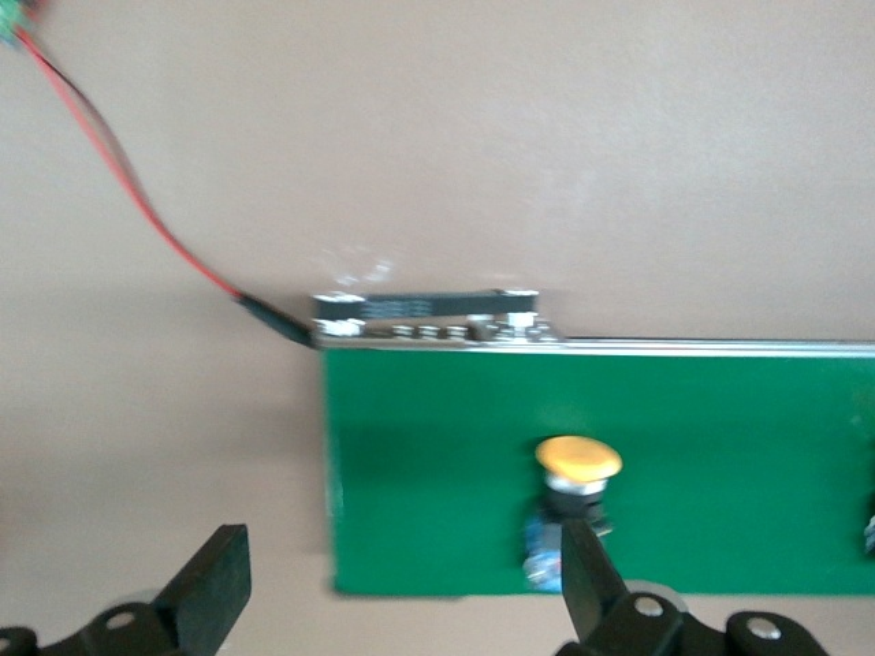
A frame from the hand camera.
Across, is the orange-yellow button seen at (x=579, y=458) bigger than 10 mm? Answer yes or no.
Yes.
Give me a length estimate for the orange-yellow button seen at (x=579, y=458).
The overall length of the orange-yellow button seen at (x=579, y=458) works out to 45 mm.
